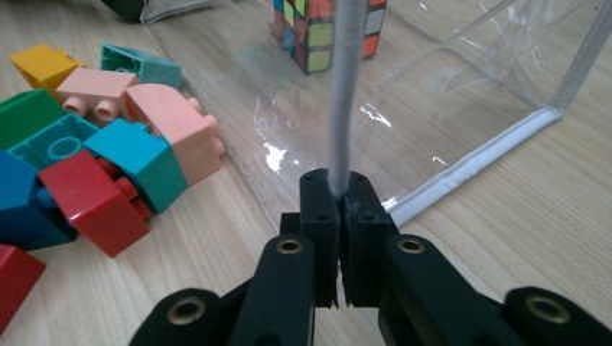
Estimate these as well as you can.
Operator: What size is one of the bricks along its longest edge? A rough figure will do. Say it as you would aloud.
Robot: four centimetres
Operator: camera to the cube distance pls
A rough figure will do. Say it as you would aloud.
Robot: nineteen centimetres
